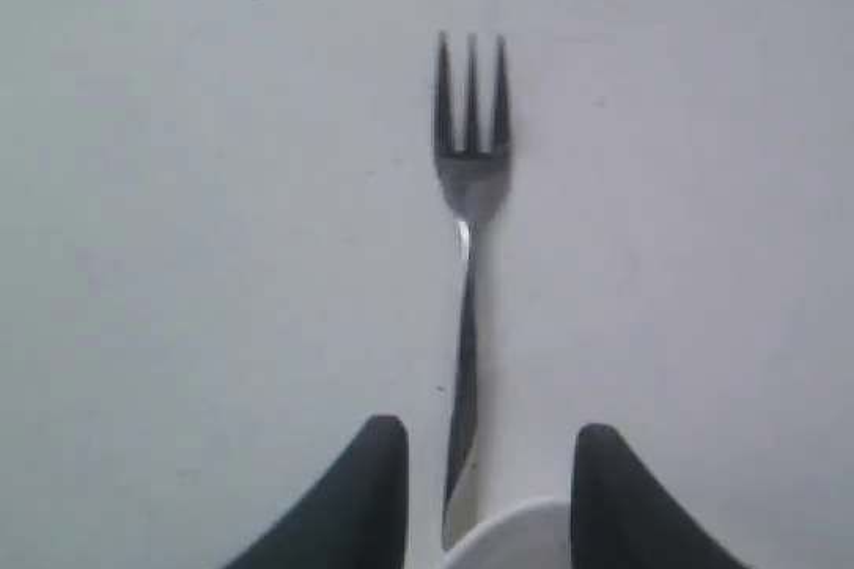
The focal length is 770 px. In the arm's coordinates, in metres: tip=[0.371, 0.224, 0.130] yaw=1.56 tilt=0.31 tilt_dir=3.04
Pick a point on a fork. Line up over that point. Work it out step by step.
Fork: at (474, 170)
Spot straight below the gripper: (480, 401)
Gap right in the picture ~ -0.004 m
Gap up in the picture ~ 0.072 m
Picture right, in the arm's axes = (cos(yaw), sin(yaw)) = (cos(1.56), sin(1.56)) = (0.011, 1.000)
Picture up, in the arm's axes = (-sin(yaw), cos(yaw)) = (-1.000, 0.011)
Move = gap right * picture right + gap up * picture up = -0.004 * (0.011, 1.000) + 0.072 * (-1.000, 0.011) = (-0.072, -0.003) m
Target = tip + move = (0.371, 0.224) + (-0.072, -0.003) = (0.299, 0.221) m
Distance to move = sqrt((-0.072)**2 + (-0.003)**2) = 0.072 m
Lined up to begin with (within 0.02 m)? 0.072 >= 0.02, so no
